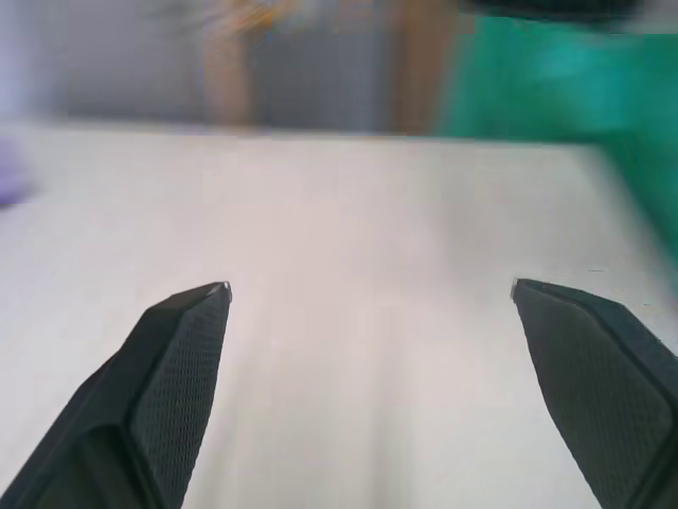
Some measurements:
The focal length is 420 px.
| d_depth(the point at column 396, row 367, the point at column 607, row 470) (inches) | 6.8 |
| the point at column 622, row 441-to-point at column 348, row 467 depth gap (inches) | 5.3 |
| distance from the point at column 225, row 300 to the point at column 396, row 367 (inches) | 6.4 |
